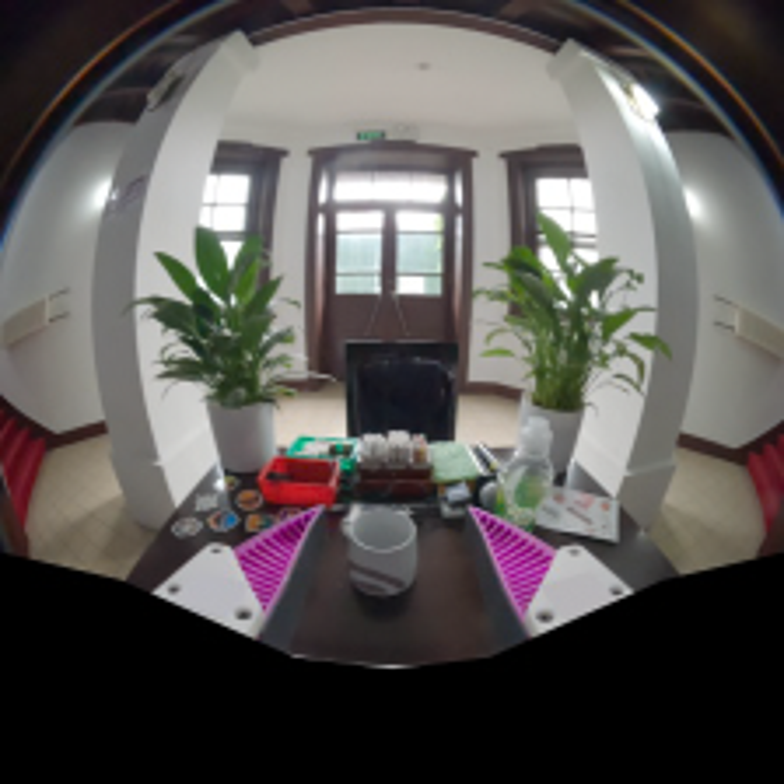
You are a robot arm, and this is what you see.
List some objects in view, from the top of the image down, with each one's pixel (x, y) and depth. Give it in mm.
- green leafy plant: [225, 341]; 450 mm
- black chair: [390, 386]; 1065 mm
- white plant pot: [565, 425]; 564 mm
- white plant pot: [246, 439]; 584 mm
- green plastic basket: [348, 463]; 593 mm
- small white bottle: [523, 477]; 335 mm
- red plastic basket: [313, 481]; 581 mm
- round sticker: [225, 484]; 550 mm
- round sticker: [250, 498]; 519 mm
- white paper card: [565, 509]; 486 mm
- round sticker: [222, 519]; 446 mm
- round sticker: [187, 526]; 408 mm
- gray ceramic mug: [383, 540]; 393 mm

